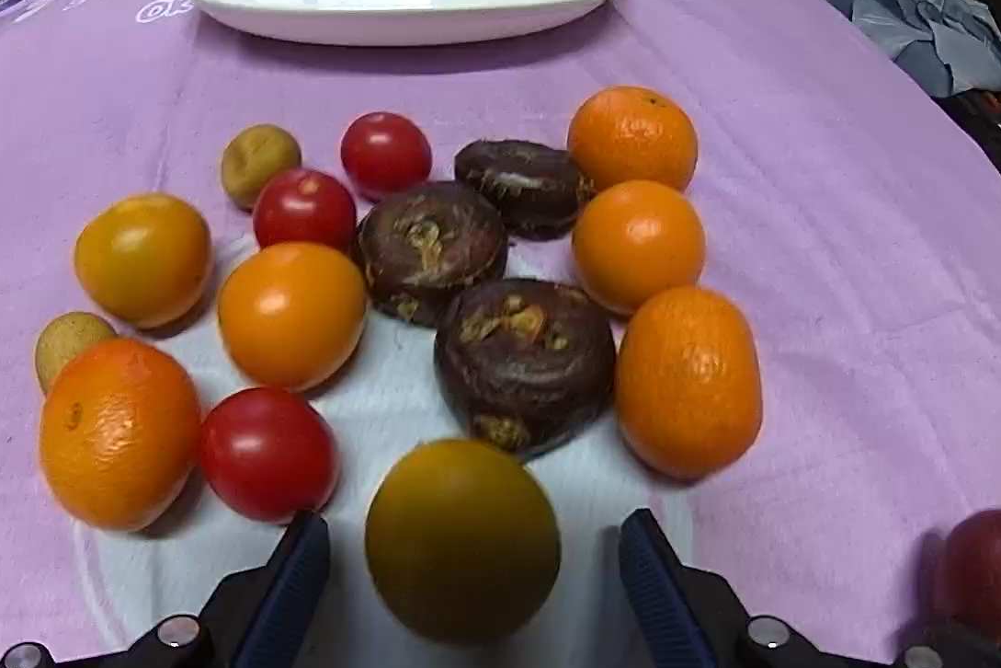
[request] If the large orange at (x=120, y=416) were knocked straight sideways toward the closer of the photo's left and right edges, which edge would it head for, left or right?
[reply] Left.
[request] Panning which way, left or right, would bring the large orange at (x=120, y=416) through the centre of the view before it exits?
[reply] Left.
